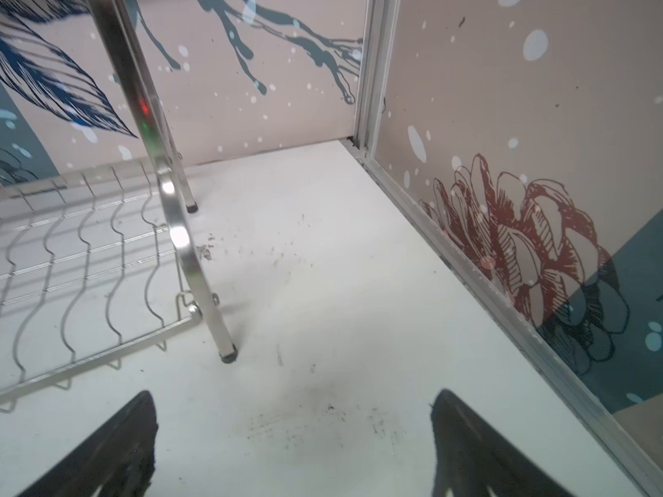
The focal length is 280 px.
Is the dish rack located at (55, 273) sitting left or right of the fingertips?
The answer is left.
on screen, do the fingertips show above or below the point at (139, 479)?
The fingertips appear above the point at (139, 479) in the image.
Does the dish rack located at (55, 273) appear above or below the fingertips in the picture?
In the picture, the dish rack located at (55, 273) is above the fingertips.
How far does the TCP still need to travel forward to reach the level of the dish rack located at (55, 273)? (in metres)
About 0.231 m.
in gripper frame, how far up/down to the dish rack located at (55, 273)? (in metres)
You'd move 0.095 m down.
